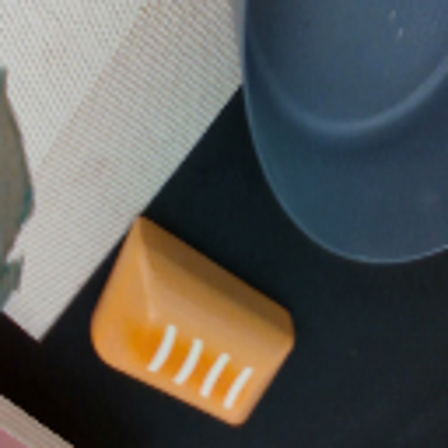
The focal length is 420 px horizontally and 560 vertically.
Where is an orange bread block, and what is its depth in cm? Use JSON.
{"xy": [169, 316], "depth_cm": 18.2}
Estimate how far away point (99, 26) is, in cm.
15.4
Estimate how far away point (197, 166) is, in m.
0.178
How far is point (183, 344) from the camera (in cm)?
18.7
